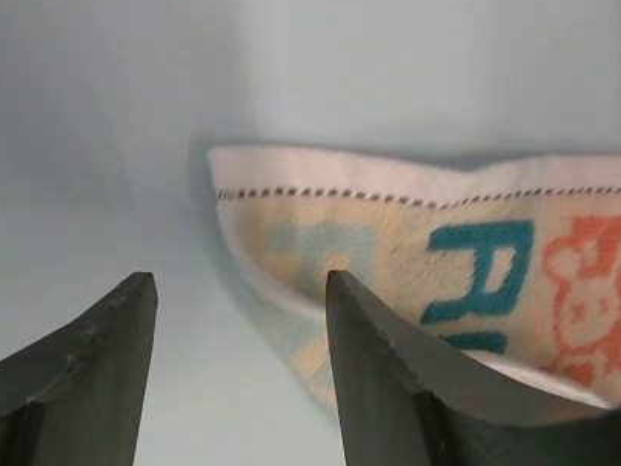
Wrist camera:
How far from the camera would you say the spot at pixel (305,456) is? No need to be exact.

0.20 meters, roughly.

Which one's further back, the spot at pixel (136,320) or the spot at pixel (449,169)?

It would be the spot at pixel (449,169).

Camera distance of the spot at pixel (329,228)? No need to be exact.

Approximately 0.19 meters.

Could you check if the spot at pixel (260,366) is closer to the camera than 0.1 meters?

no

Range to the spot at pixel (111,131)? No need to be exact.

It's 0.15 meters away.

